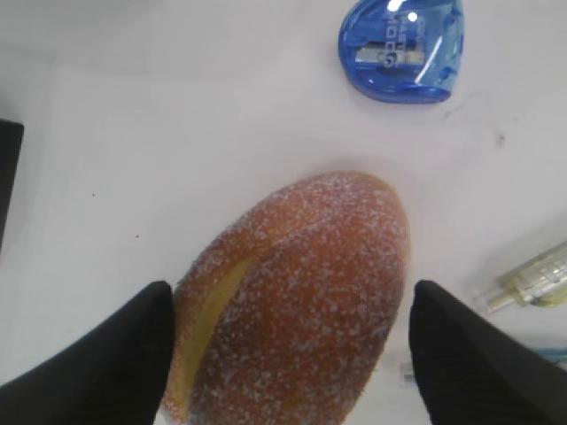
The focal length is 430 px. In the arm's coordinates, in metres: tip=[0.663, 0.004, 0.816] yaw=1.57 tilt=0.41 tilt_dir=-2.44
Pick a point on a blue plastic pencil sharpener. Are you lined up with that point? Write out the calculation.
Blue plastic pencil sharpener: at (403, 49)
Spot straight below the gripper: (292, 313)
Error right in the picture: about 0.027 m
Error up in the picture: about 0.078 m
Picture right, in the arm's axes = (cos(yaw), sin(yaw)) = (cos(1.57), sin(1.57)) = (0.001, 1.000)
Picture up, in the arm's axes = (-sin(yaw), cos(yaw)) = (-1.000, 0.001)
Move = error right * picture right + error up * picture up = 0.027 * (0.001, 1.000) + 0.078 * (-1.000, 0.001) = (-0.078, 0.027) m
Target = tip + move = (0.663, 0.004) + (-0.078, 0.027) = (0.585, 0.031) m
Distance to move = sqrt((-0.078)^2 + 0.027^2) = 0.083 m
Lined up (within 0.02 m)? 0.083 >= 0.02, so no
